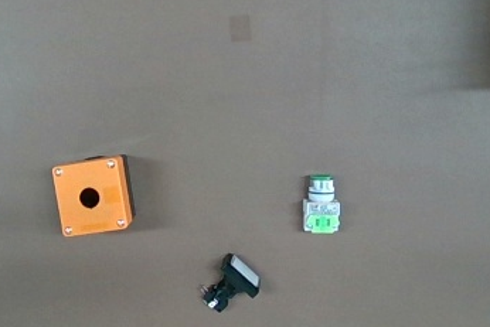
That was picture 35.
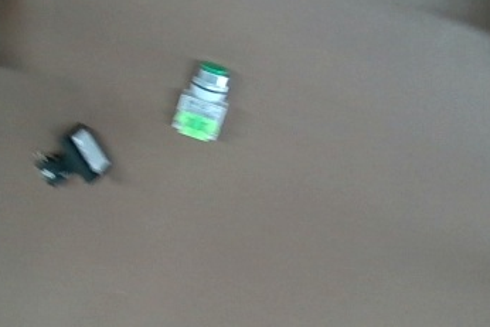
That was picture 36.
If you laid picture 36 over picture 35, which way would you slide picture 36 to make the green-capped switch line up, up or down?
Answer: down
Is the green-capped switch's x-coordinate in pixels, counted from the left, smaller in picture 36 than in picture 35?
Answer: yes
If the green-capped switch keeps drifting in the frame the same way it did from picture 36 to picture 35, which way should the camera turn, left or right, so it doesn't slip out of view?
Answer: right
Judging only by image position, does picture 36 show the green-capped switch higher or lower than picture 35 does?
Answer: higher
